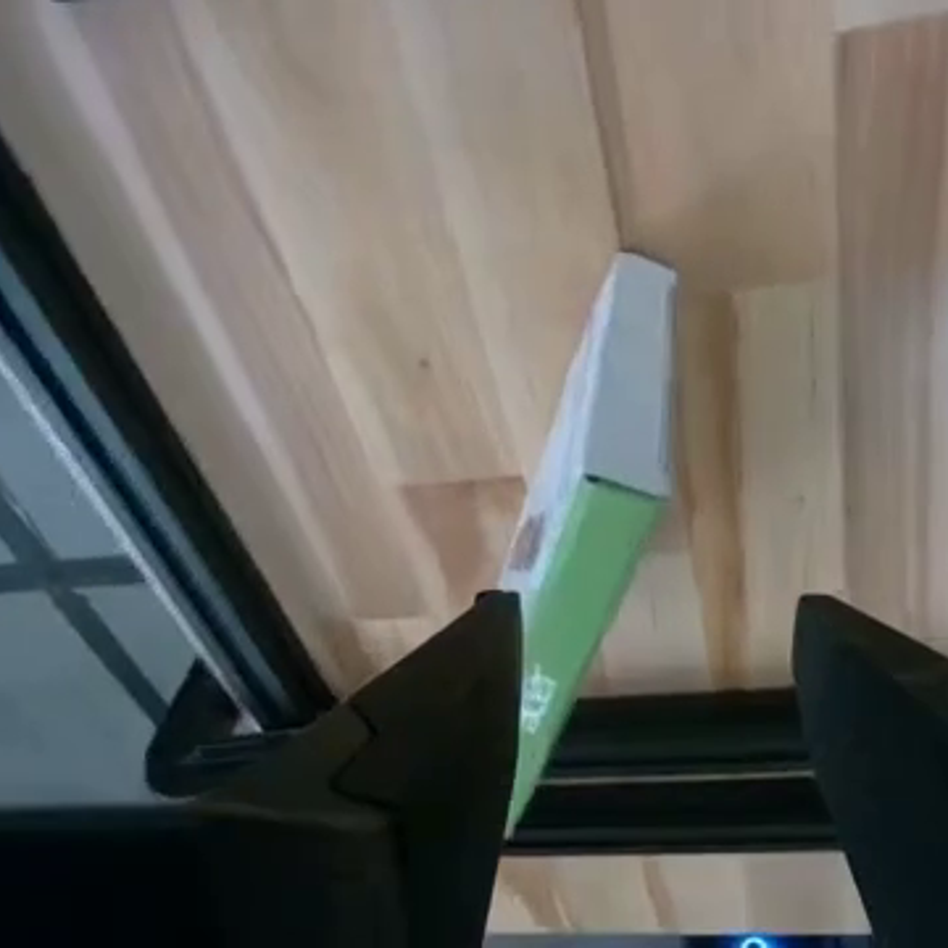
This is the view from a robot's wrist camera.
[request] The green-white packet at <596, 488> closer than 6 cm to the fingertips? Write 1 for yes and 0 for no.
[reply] 1
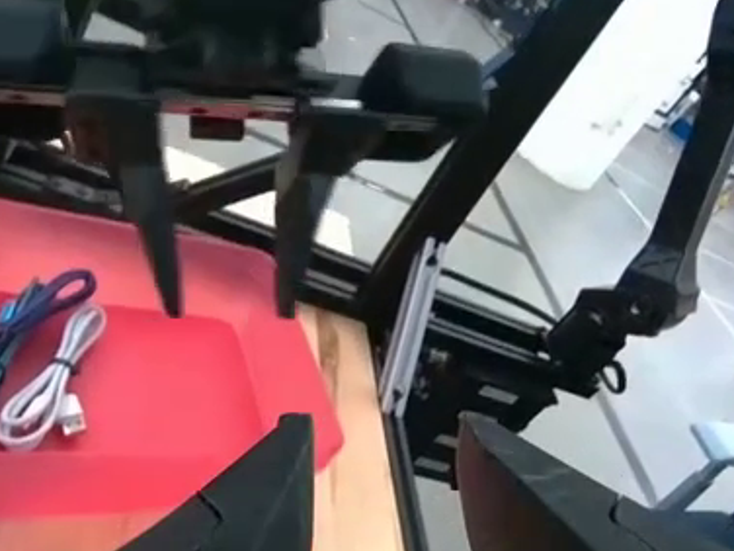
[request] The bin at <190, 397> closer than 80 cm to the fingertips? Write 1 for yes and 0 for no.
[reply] 1
